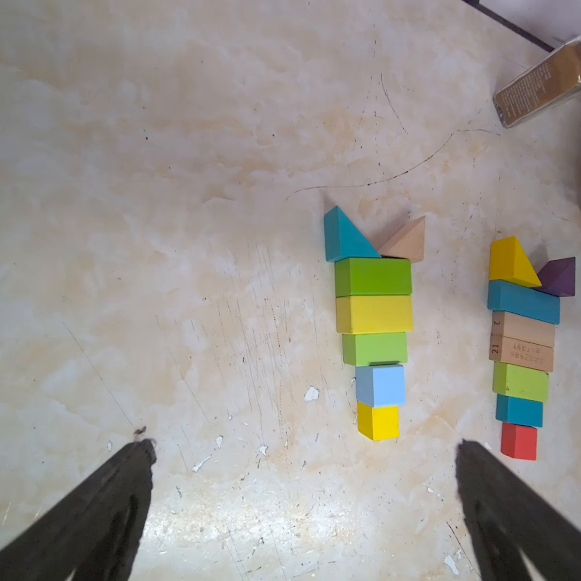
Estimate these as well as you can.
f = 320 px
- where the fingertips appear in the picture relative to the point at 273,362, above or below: Below
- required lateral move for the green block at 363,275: Right
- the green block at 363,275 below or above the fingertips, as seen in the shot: Above
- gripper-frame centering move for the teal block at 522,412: Right by 23.0 cm, down by 17.6 cm
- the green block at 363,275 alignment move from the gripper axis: Right by 5.6 cm, down by 3.2 cm
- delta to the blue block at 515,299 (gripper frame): Right by 23.1 cm, down by 8.5 cm, forward by 23.5 cm
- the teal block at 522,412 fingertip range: 33.8 cm
